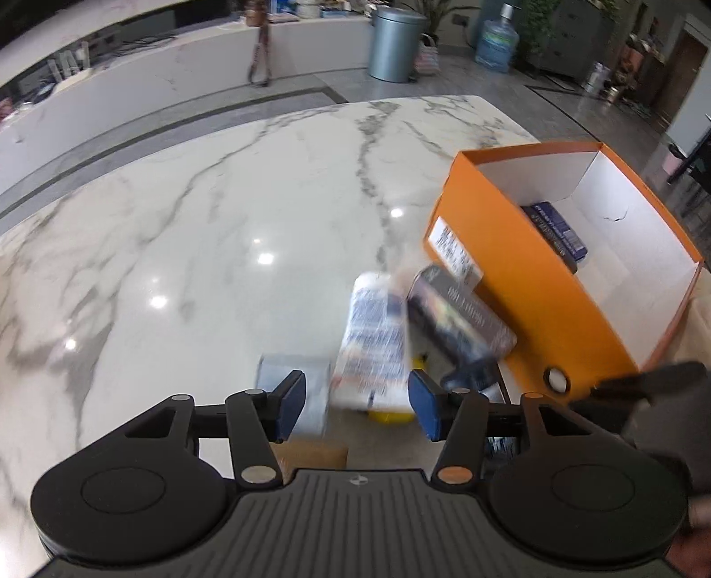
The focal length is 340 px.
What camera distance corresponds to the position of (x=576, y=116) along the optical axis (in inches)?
71.50

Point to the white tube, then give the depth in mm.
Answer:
[375, 339], 238 mm

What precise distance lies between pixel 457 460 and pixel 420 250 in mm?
289

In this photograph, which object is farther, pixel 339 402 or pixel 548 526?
pixel 339 402

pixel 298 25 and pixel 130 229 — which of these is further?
pixel 298 25

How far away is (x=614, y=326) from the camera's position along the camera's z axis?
314 mm

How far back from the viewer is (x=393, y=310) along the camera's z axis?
0.25 meters

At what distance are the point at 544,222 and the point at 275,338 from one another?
1.123ft

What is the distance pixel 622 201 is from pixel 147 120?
5.549 feet

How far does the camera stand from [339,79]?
148.0 cm

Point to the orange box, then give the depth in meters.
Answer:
[527, 286], 0.225 meters

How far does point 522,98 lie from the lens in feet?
5.74

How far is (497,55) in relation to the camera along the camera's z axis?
190.4 cm

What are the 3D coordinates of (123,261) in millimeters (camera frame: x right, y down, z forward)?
(-244, -31, 291)

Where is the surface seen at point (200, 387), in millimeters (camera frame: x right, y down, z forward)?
(-123, 77, 238)

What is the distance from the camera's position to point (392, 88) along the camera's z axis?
1483 millimetres

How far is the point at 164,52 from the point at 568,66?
3.26 metres

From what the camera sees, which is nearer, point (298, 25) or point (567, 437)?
point (567, 437)

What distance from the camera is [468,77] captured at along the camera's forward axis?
5.862ft
